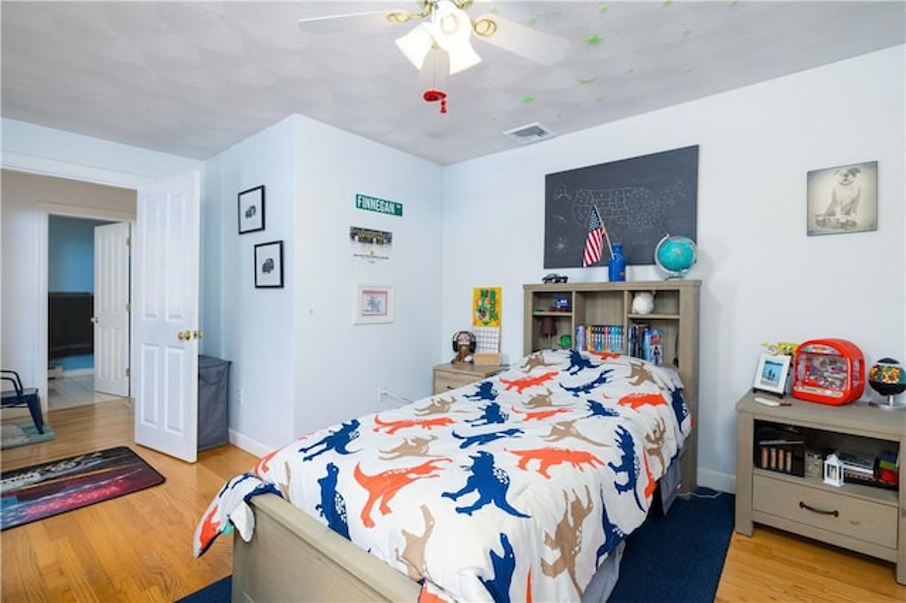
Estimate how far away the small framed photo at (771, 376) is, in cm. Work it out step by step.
Edges: (779, 354), (770, 393)
Physical span: about 21.5 cm
Span in the image = sqrt((779 - 770)^2 + (393 - 354)^2) = 40 px
Focal length: about 430 px
Distance = focal length * physical span / span in the image = 430 * 21.5 / 40 = 231.1 cm
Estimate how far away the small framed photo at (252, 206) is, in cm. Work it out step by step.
Edges: (251, 187), (251, 232)
Physical span: about 34.8 cm
Span in the image = 232 - 187 = 45 px
Distance = focal length * physical span / span in the image = 430 * 34.8 / 45 = 332.5 cm
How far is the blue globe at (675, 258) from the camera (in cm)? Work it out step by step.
Edges: (654, 256), (697, 256)
Physical span: about 26.0 cm
Span in the image = 697 - 654 = 43 px
Distance = focal length * physical span / span in the image = 430 * 26.0 / 43 = 260.0 cm
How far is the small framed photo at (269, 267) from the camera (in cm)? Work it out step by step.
Edges: (269, 242), (268, 288)
Physical span: about 34.2 cm
Span in the image = sqrt((269 - 268)^2 + (288 - 242)^2) = 46 px
Distance = focal length * physical span / span in the image = 430 * 34.2 / 46 = 319.7 cm
